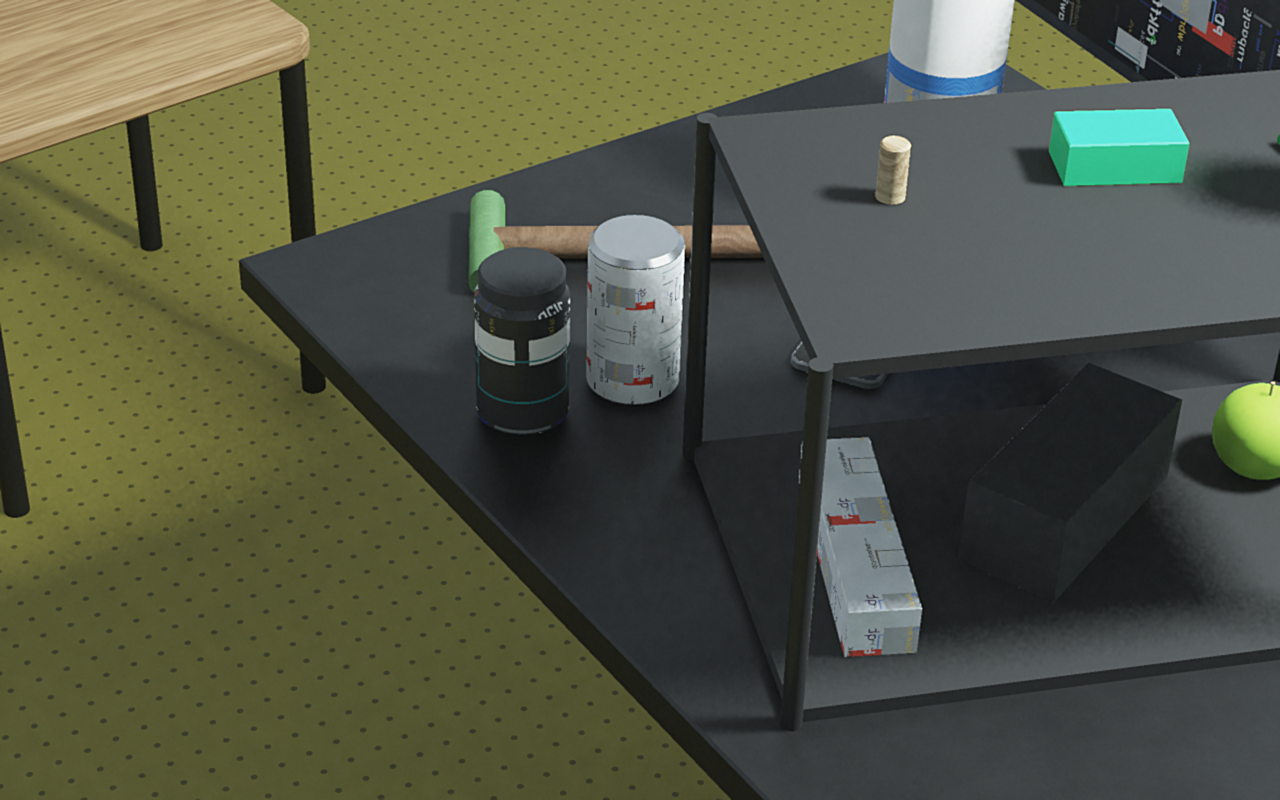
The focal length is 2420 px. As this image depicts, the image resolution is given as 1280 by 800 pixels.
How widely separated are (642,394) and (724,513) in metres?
0.139

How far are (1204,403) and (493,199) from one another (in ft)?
1.842

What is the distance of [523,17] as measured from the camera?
11.753 ft

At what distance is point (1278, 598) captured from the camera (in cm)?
153.5

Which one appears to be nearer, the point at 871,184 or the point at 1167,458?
the point at 871,184

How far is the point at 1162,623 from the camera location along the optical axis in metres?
1.513

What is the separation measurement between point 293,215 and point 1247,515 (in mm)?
1355

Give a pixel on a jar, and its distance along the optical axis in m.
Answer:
[522,341], 1.617 m

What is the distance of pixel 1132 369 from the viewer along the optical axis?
1.753 m

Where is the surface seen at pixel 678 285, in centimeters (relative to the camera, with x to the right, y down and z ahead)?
(2.6, -7.9, 165.9)

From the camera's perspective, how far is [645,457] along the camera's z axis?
165.5 centimetres

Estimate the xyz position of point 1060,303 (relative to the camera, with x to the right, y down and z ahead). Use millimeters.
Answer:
(234, -54, 1344)

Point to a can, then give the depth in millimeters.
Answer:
[634,309], 1649 millimeters

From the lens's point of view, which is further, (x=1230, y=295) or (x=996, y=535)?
(x=996, y=535)

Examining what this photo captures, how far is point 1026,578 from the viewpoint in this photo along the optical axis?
5.017ft

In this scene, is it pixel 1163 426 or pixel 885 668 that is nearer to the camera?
pixel 885 668

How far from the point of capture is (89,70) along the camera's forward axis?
2476 mm

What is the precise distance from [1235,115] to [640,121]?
1.870 meters

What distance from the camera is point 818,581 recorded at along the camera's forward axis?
1538 mm
